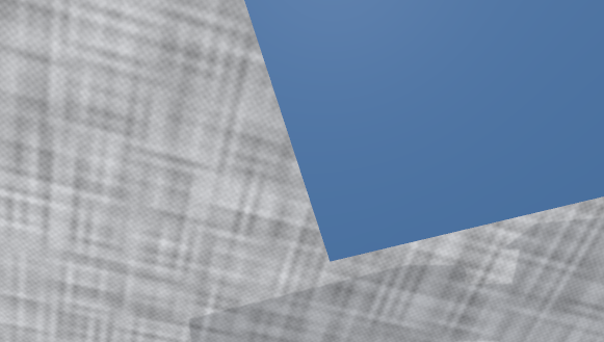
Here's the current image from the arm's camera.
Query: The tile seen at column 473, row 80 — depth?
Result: 2.8 inches.
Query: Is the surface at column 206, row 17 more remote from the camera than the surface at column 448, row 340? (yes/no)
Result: No.
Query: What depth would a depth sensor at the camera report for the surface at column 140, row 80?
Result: 3.2 inches.
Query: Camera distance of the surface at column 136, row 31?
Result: 3.1 inches.
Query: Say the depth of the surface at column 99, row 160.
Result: 3.5 inches.
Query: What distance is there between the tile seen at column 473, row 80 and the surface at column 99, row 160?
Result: 2.4 inches.
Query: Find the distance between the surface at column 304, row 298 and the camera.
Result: 3.9 inches.
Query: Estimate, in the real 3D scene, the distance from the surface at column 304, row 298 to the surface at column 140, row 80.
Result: 2.0 inches.
